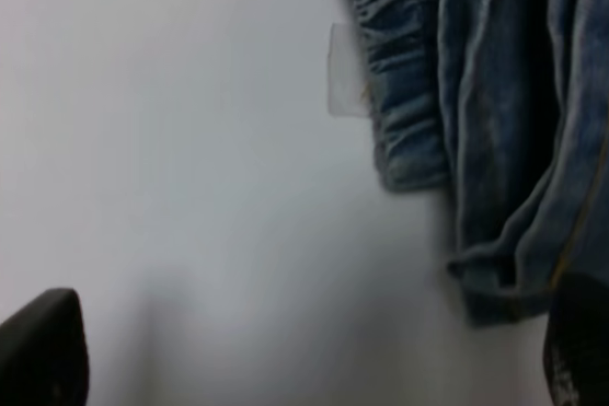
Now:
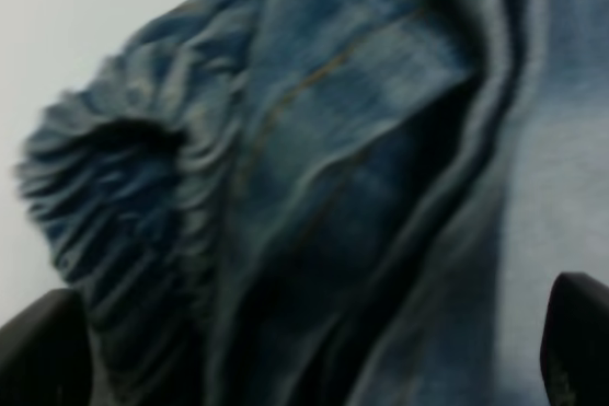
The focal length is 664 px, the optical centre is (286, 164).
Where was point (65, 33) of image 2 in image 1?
out of view
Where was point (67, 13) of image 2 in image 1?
out of view
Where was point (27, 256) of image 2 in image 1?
out of view
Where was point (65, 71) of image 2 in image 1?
out of view
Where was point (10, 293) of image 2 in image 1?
out of view
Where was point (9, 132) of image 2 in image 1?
out of view
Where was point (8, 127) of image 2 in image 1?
out of view
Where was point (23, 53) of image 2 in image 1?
out of view
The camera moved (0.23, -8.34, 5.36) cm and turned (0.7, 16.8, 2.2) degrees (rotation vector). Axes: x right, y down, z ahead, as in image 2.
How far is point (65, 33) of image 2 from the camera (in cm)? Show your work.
Same point in image 1: out of view, so can't triangulate
Depth ≈ 14.9 cm
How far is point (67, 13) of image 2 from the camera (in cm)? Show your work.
Same point in image 1: out of view, so can't triangulate
Depth ≈ 14.9 cm
